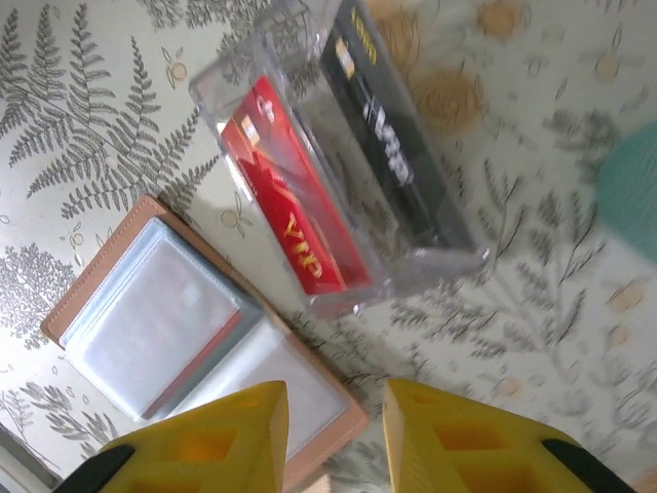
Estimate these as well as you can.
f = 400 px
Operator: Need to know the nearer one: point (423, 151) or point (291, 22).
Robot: point (423, 151)
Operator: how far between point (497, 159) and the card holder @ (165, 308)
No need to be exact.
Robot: 173 millimeters
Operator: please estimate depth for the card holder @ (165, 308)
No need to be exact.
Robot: 200 millimeters
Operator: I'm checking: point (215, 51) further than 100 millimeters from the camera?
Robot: yes
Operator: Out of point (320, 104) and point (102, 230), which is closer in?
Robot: point (320, 104)
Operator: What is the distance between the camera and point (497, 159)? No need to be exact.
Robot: 177 millimeters
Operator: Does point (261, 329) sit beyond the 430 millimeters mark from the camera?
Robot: no
